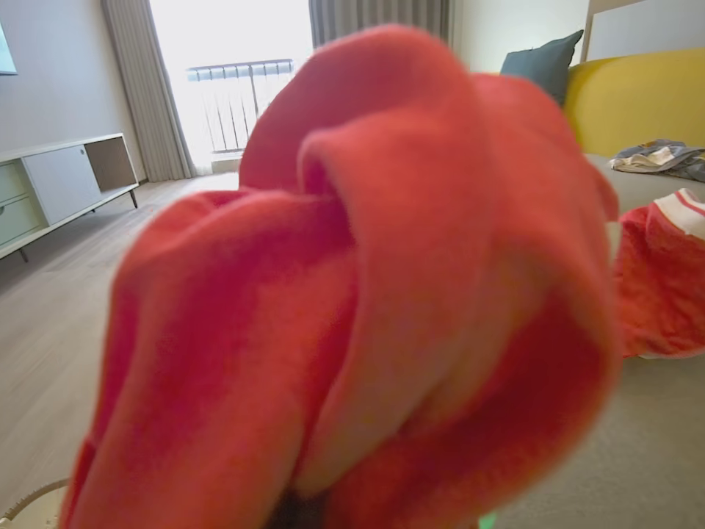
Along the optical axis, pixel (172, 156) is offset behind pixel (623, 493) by 10 feet.
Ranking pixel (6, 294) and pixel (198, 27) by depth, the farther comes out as pixel (198, 27).
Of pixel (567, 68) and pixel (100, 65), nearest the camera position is pixel (567, 68).
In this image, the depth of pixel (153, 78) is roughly 10 feet.
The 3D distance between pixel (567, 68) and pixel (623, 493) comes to 5 feet.
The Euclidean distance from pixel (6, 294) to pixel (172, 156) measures 7 feet.
